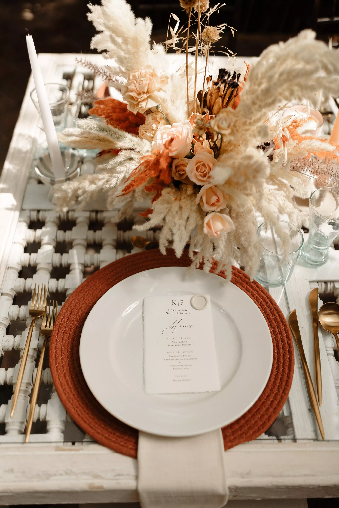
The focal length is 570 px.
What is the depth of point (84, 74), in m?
1.27
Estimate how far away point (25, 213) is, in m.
1.02
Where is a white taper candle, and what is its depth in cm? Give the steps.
Pixel: (45, 112)
Edges: (28, 35), (60, 177)
Size in the image = √((60 − 28)² + (177 − 35)²) = 146 px
Physical size ≈ 24.8 cm
Distance from the camera = focal length × physical size / size in the image = 570 × 24.8 / 146 = 96.8 cm
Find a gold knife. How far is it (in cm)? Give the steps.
Pixel: (305, 368)
Edges: (292, 310), (324, 438)
Size in the image = √((324 − 292)² + (438 − 310)²) = 132 px
Physical size ≈ 19.2 cm
Distance from the camera = focal length × physical size / size in the image = 570 × 19.2 / 132 = 82.9 cm
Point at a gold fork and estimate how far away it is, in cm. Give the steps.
Pixel: (46, 334)
Edges: (26, 441), (53, 300)
Size in the image = √((53 − 26)² + (441 − 300)²) = 144 px
Physical size ≈ 21.3 cm
Distance from the camera = focal length × physical size / size in the image = 570 × 21.3 / 144 = 84.3 cm
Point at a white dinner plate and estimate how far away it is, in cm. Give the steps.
Pixel: (127, 353)
Edges: (80, 349), (272, 359)
Size in the image = √((272 − 80)² + (359 − 349)²) = 192 px
Physical size ≈ 26.8 cm
Distance from the camera = focal length × physical size / size in the image = 570 × 26.8 / 192 = 79.6 cm
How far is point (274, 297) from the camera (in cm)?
90.0
